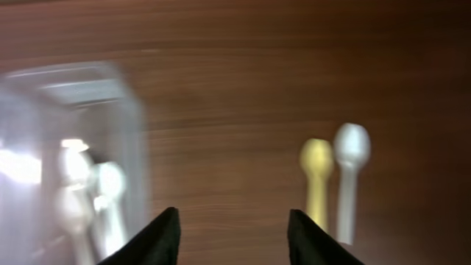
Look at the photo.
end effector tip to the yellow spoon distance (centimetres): 28.3
